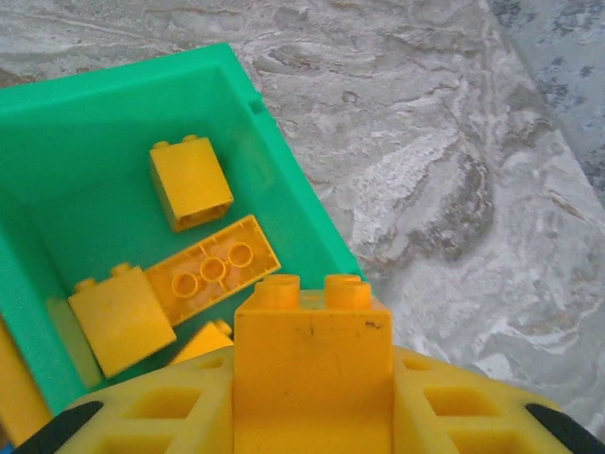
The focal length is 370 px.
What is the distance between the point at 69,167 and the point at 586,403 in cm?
40.4

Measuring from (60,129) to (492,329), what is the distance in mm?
303

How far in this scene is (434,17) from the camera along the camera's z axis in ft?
1.177

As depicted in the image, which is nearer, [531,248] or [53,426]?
[53,426]

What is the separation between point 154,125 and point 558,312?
13.58 inches

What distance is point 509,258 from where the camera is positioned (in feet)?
1.022

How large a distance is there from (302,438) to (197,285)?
131mm

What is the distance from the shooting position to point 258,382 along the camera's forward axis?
7.1 centimetres

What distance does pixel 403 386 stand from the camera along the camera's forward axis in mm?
69

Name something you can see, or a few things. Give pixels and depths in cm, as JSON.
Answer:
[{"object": "gripped yellow brick", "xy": [311, 369], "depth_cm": 7.1}]

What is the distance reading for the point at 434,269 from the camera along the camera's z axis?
0.916 ft

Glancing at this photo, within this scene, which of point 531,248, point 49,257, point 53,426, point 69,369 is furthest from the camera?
point 531,248

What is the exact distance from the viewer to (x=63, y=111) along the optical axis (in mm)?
141

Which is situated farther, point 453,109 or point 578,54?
point 578,54

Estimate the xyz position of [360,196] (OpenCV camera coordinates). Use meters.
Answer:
(0.039, -0.023, 0.272)

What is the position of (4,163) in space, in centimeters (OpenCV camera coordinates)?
(-12.1, -2.6, 14.7)

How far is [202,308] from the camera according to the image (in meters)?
0.187

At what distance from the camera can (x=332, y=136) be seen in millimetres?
276
